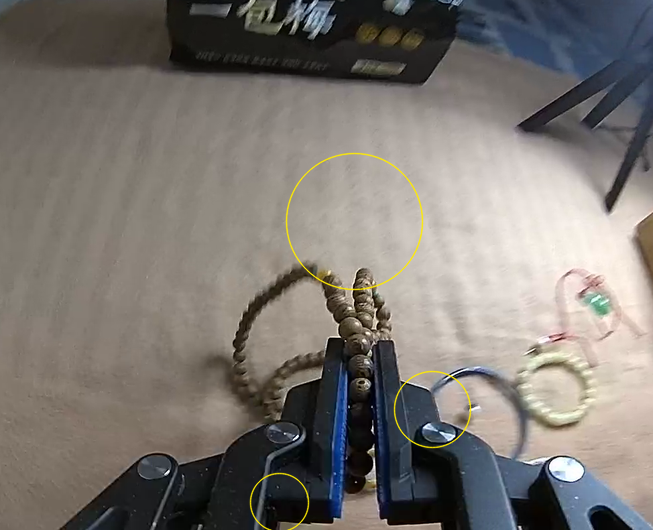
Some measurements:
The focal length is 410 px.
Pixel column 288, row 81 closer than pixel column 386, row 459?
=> no
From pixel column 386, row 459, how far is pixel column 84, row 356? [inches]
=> approximately 7.2in
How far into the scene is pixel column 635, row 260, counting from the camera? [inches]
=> approximately 12.2in
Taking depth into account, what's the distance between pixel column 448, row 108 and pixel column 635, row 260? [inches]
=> approximately 9.2in
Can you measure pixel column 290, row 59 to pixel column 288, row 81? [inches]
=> approximately 0.8in
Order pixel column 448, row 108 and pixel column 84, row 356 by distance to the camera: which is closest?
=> pixel column 84, row 356
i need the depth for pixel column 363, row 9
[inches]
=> approximately 11.0in
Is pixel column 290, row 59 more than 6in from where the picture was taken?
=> yes
